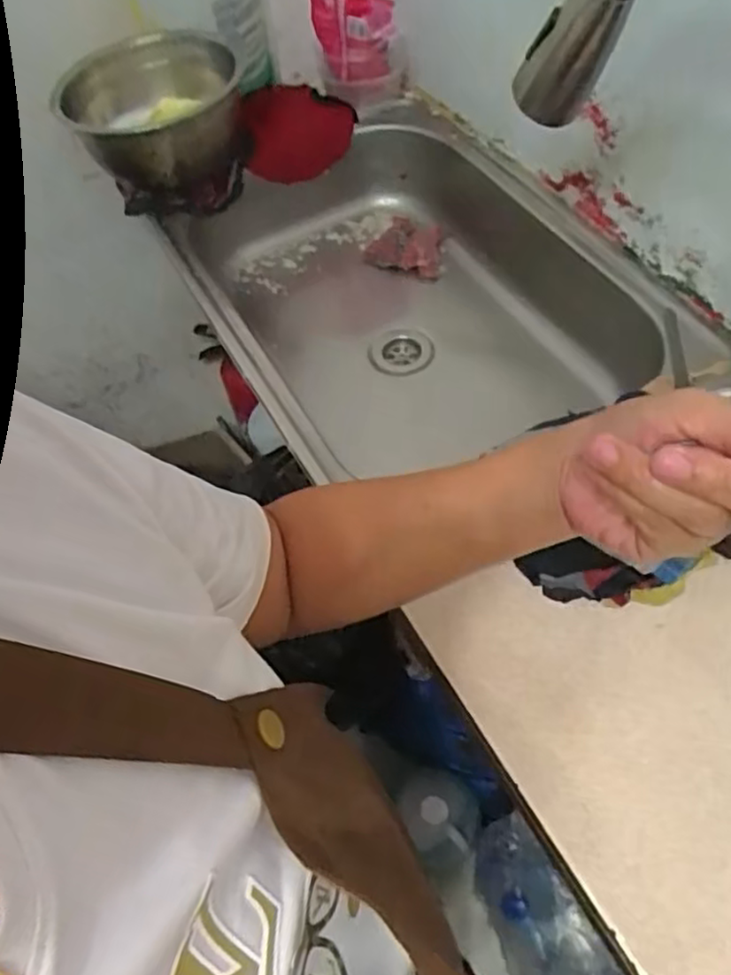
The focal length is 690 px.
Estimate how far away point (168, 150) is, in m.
0.708
